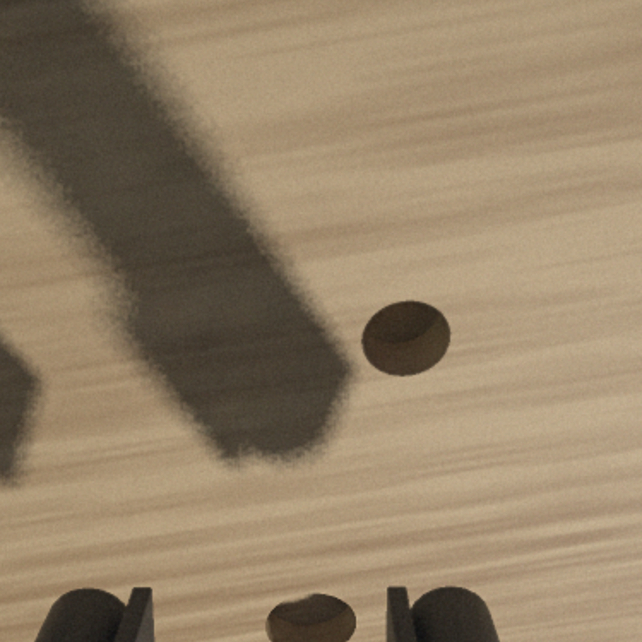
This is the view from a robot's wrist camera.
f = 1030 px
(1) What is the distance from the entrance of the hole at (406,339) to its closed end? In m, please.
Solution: 0.007
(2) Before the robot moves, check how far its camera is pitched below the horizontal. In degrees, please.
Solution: 58
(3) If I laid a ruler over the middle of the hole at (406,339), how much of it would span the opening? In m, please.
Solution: 0.010
